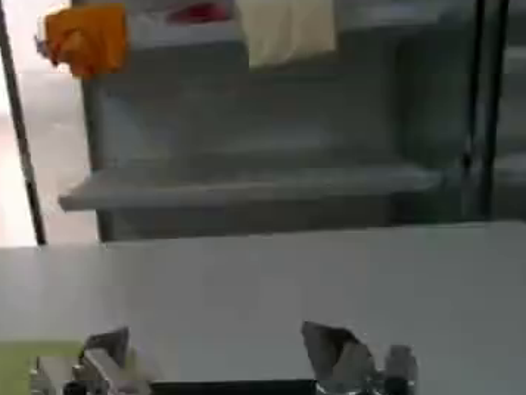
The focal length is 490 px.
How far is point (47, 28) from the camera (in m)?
1.111
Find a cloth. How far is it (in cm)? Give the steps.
Position in the image: (288, 15)
Edge pixels: (243, 32), (334, 14)
Apparent size = √((334 − 243)² + (32 − 14)²) = 93 px
Real size ≈ 19.7 cm
Depth = focal length × real size ÷ apparent size = 490 × 19.7 ÷ 93 = 103.8 cm
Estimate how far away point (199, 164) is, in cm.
140.6
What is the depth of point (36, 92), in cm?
173.4
